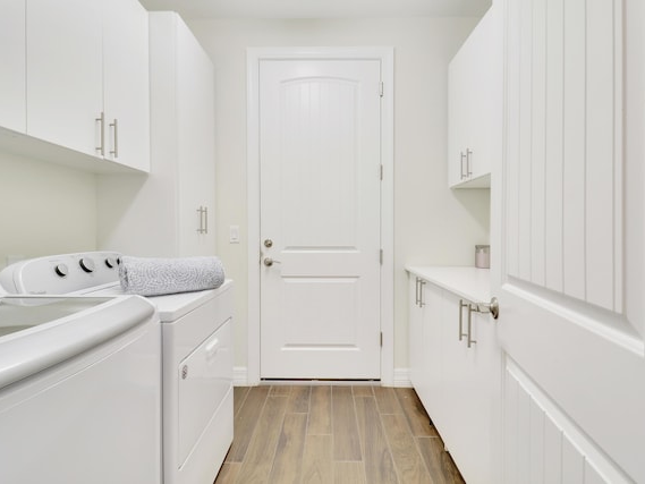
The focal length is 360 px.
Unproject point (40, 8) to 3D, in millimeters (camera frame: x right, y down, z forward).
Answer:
(-876, -725, 1127)

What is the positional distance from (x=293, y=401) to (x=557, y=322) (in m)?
1.90

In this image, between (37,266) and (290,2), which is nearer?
(37,266)

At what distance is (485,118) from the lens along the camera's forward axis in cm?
184

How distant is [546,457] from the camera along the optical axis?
28.7 inches

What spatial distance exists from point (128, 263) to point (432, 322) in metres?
1.46

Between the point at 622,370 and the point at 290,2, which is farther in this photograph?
the point at 290,2

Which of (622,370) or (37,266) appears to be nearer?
(622,370)

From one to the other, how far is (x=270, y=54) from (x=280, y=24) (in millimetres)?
226

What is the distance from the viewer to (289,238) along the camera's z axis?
251 cm

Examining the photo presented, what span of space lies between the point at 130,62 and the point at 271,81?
3.30 ft

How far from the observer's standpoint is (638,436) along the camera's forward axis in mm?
470

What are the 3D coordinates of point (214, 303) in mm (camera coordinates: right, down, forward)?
(-430, 244, 1454)

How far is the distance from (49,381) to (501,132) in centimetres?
108

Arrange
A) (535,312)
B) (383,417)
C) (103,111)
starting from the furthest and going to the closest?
(383,417)
(103,111)
(535,312)

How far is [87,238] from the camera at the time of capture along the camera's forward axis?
1859mm

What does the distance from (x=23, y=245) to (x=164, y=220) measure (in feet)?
1.91

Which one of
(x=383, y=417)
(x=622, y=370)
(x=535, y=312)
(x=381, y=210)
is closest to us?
(x=622, y=370)

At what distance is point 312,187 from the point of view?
2.49 meters

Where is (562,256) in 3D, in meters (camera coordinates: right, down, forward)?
(0.44, 0.03, 0.66)

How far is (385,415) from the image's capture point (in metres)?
2.10

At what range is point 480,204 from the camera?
250cm

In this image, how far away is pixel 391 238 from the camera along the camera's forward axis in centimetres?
249
